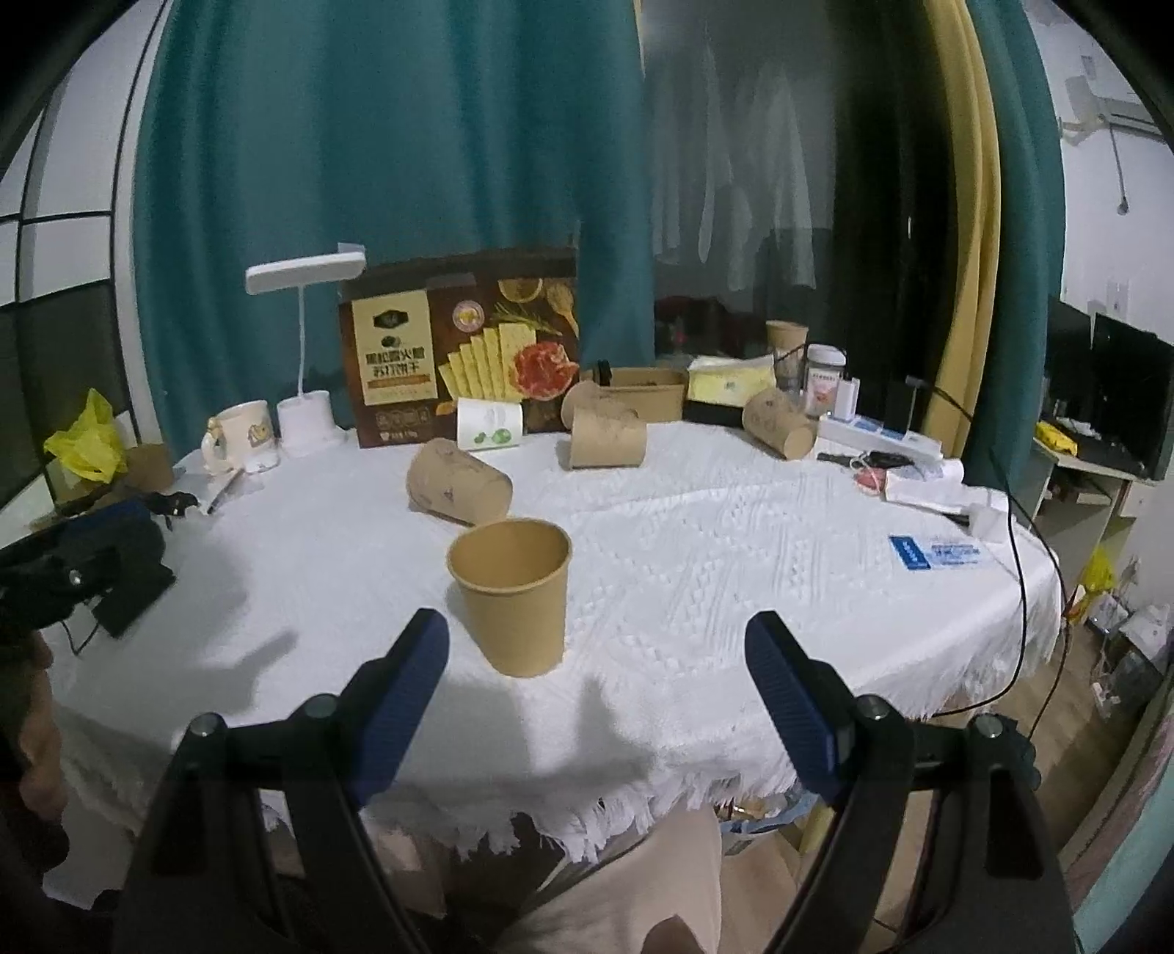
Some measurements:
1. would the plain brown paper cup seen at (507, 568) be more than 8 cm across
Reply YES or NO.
NO.
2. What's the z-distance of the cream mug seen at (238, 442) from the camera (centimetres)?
Roughly 51.9 cm.
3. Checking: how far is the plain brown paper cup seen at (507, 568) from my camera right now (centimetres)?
Roughly 27.5 cm.
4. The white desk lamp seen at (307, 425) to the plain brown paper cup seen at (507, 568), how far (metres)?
Roughly 0.514 m.
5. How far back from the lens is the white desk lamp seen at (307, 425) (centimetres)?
Roughly 58.5 cm.
